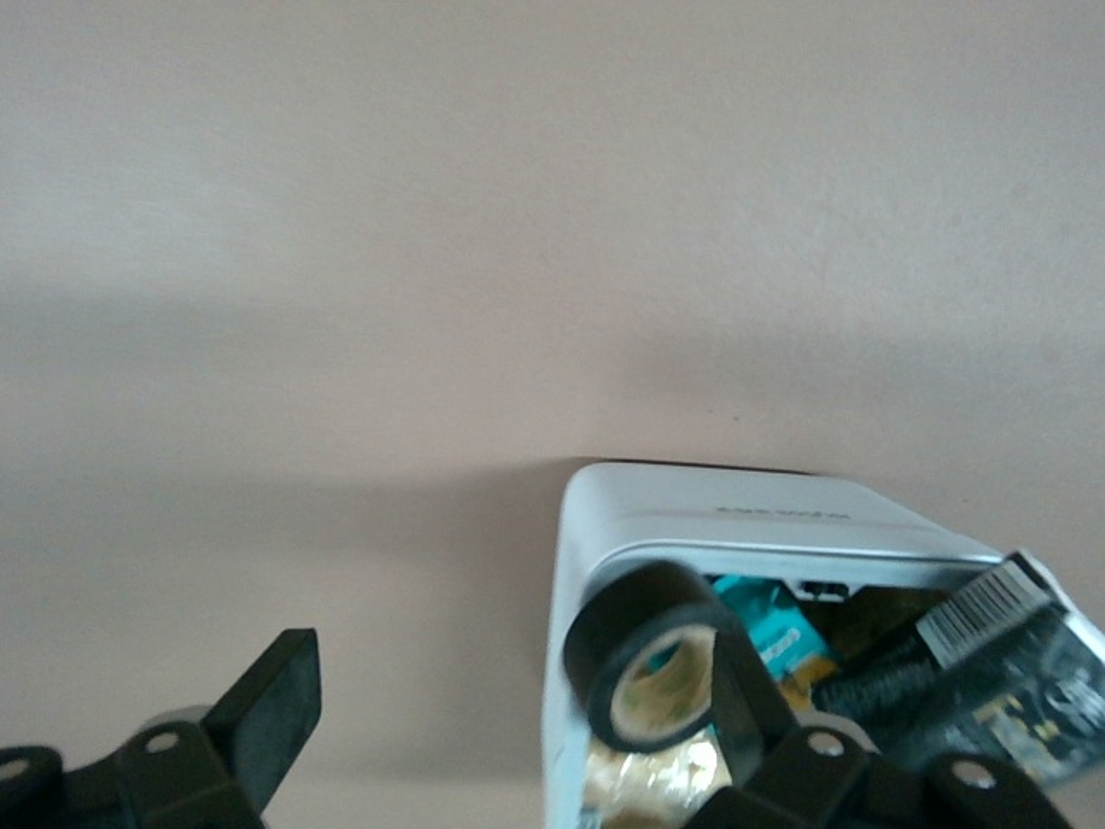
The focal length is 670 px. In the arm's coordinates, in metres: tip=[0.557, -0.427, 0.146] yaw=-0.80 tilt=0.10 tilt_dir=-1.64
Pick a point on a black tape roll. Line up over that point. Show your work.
Black tape roll: pixel (653, 657)
Where the gripper would land: (515, 506)
Error right in the picture ≈ 0.038 m
Error up in the picture ≈ -0.004 m
Picture right, in the arm's axes = (cos(yaw), sin(yaw)) = (cos(-0.80), sin(-0.80)) = (0.697, -0.717)
Picture up, in the arm's axes = (-sin(yaw), cos(yaw)) = (0.717, 0.697)
Move = error right × picture right + error up × picture up = 0.038 × (0.697, -0.717) + (-0.004) × (0.717, 0.697) = (0.024, -0.030) m
New position = tip + move = (0.557, -0.427) + (0.024, -0.030) = (0.581, -0.457) m
Distance to move = √(0.024² + (-0.030)²) = 0.038 m
Lined up already (within 0.02 m)? 0.038 ≥ 0.02, so no
